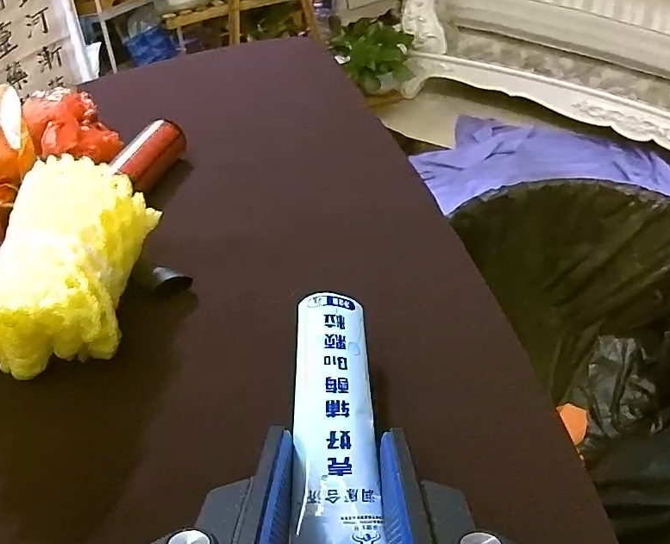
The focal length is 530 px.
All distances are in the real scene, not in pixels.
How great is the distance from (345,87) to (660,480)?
30.5cm

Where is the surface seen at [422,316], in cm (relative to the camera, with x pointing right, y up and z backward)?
(2.7, -1.4, -16.3)

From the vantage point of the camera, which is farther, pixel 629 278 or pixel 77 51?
pixel 77 51

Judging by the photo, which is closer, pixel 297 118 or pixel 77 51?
pixel 297 118

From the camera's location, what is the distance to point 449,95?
1.787 meters

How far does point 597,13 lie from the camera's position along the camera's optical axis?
4.065 feet

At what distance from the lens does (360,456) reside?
0.372 feet

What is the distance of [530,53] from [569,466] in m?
1.618

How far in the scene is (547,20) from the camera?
133.8cm

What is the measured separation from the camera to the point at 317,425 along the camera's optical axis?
11.9 cm

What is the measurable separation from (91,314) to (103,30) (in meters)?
1.531

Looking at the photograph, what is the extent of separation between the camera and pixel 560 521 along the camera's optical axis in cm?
10.9

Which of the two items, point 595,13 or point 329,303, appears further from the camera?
point 595,13

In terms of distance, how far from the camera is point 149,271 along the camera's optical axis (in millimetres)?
184

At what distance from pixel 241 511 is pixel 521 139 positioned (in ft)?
5.251

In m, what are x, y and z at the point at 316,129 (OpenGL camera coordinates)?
(-0.010, 0.075, -0.274)

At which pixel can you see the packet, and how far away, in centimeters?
(336, 448), 11.4 centimeters

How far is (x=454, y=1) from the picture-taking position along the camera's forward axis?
1505mm
